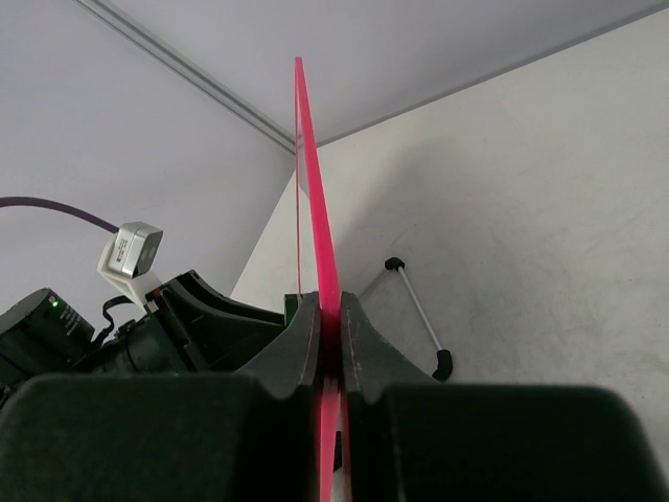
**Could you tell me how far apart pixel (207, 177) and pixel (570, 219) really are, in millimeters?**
712mm

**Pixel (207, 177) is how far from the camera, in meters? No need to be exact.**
0.84m

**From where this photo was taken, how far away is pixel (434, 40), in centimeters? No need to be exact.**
49cm

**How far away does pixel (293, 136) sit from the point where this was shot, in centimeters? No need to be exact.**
90cm

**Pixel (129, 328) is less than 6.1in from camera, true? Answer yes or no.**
no

